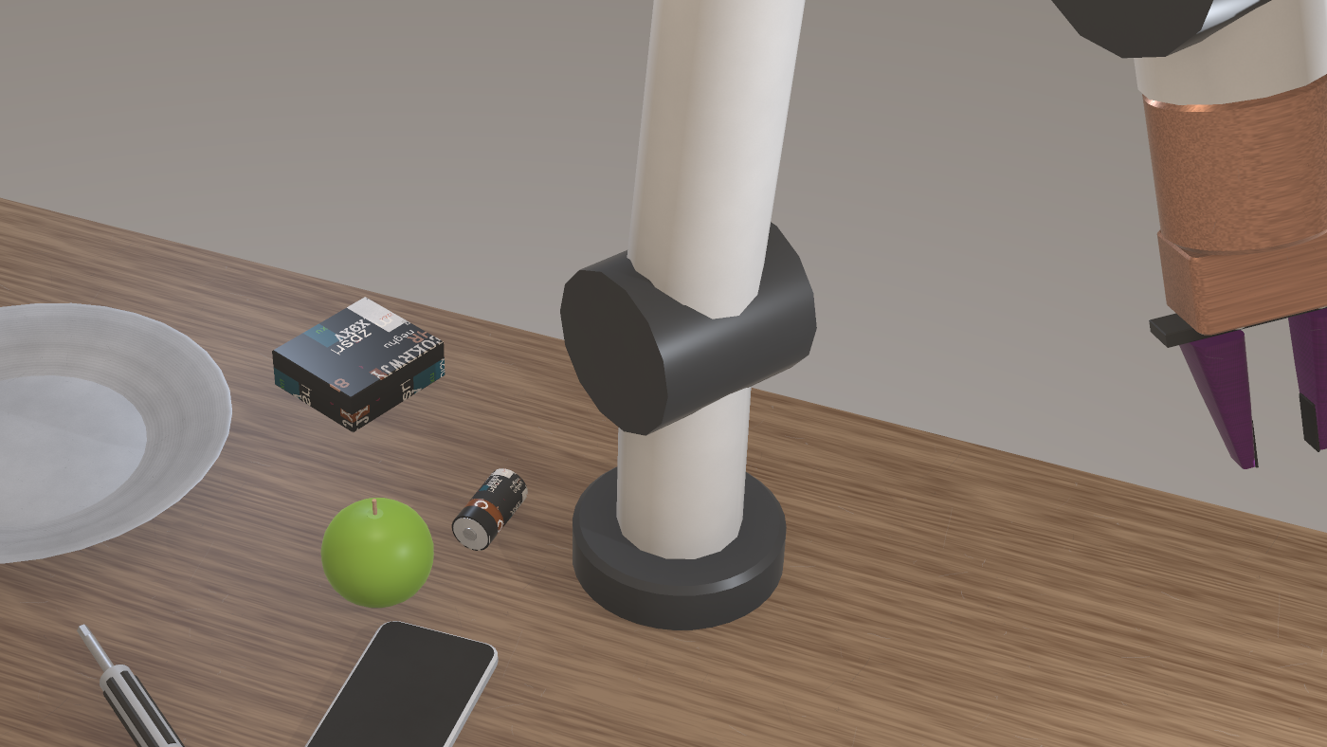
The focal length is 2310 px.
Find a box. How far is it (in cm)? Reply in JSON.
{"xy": [358, 363], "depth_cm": 148.6}
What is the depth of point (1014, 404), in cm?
290.1
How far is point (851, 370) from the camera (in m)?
2.95
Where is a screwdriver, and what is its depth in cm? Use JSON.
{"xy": [131, 700], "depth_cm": 125.7}
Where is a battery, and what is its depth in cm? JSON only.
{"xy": [489, 509], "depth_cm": 138.2}
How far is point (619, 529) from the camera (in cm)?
135.5
